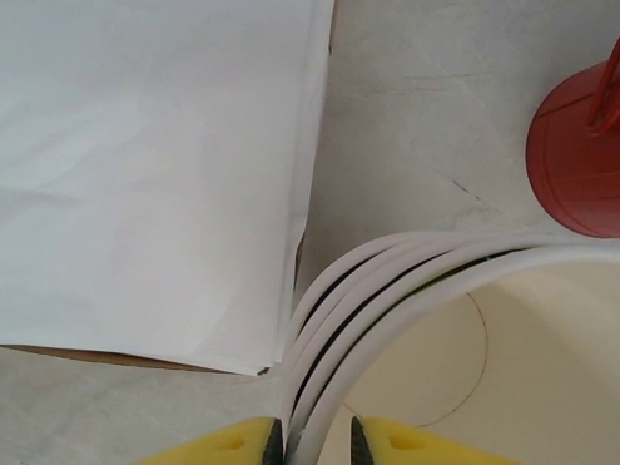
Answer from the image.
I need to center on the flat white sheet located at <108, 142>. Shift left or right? To grasp the flat white sheet located at <108, 142>, the jaws have to slide left.
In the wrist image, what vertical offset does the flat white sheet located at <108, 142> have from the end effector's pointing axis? Relative to where the jaws point in the wrist view, the flat white sheet located at <108, 142> is 2.8 cm up.
